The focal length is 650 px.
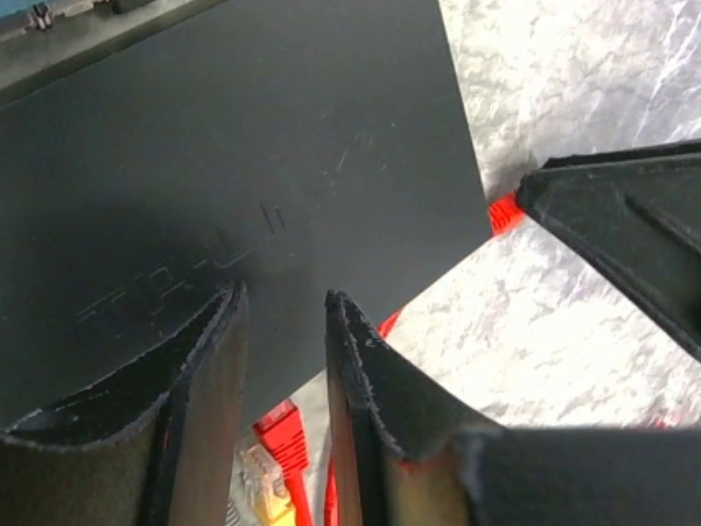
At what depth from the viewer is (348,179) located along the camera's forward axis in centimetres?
16.6

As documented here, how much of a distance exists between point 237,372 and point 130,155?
51 mm

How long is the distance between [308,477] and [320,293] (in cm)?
8.5

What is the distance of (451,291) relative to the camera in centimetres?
24.2

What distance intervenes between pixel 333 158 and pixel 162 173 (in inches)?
1.78

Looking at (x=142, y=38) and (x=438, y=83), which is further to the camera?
(x=438, y=83)

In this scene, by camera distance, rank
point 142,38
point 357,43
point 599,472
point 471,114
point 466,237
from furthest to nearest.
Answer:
point 471,114 → point 466,237 → point 357,43 → point 142,38 → point 599,472

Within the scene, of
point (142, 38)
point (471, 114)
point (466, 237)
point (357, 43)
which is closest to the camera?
point (142, 38)

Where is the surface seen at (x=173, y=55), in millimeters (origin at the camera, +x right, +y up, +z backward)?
(-37, 43, -130)

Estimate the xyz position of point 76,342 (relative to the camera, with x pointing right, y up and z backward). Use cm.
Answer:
(-5.8, -1.7, -13.5)

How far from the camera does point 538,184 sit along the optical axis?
0.218 m

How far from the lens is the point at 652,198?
0.661 feet

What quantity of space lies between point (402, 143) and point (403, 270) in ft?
0.121

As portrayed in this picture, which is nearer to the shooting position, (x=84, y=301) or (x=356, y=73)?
(x=84, y=301)

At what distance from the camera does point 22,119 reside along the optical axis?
115 millimetres

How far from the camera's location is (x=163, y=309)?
0.145 meters

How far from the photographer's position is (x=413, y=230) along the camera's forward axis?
186mm

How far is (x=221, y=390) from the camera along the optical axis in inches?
4.40

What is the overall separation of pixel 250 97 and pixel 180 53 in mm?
19

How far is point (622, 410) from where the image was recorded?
0.349 meters

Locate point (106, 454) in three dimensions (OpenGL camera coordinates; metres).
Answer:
(-0.020, -0.016, -0.052)

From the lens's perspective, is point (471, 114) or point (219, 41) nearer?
point (219, 41)

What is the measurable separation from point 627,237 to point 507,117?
6.0cm
